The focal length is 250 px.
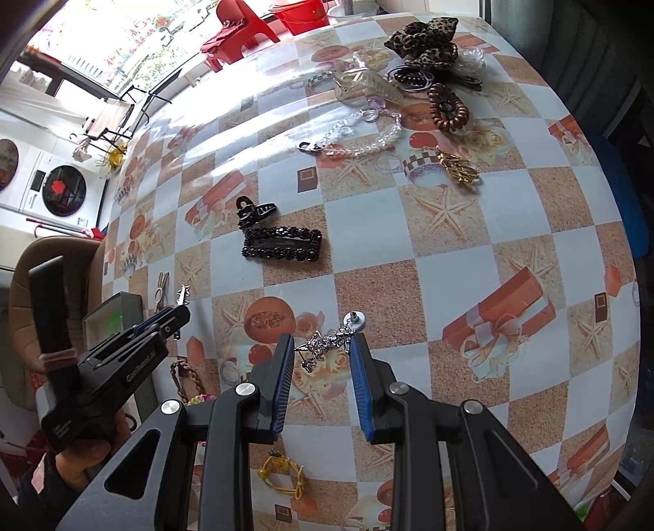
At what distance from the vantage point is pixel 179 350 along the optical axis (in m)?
0.26

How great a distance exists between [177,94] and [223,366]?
7.804ft

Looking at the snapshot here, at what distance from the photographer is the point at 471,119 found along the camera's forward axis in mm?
179

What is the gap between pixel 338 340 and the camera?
0.13m

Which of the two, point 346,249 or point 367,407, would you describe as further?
point 346,249

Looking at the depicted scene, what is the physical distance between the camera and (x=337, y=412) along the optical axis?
0.19 metres

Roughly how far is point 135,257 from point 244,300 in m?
0.24

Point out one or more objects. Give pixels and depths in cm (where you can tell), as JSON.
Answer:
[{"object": "silver rhinestone earring", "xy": [327, 341], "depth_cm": 13.5}, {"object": "leopard scrunchie", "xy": [425, 45]}, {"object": "black beaded barrette", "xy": [282, 245], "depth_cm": 21.7}]

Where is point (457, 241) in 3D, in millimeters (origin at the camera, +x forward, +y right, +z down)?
(176, 108, -30)

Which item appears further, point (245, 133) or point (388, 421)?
point (245, 133)

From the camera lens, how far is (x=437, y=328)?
17.3 cm

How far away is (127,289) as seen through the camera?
31.8cm

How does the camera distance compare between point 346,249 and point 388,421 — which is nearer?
point 388,421

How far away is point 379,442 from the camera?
0.205ft

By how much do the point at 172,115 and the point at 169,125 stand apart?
2.6 centimetres

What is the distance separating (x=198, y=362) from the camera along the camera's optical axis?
0.800 feet

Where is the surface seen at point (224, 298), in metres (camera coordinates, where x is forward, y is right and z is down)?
(0.241, -0.097, 0.020)

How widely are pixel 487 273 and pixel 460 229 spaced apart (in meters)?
0.04
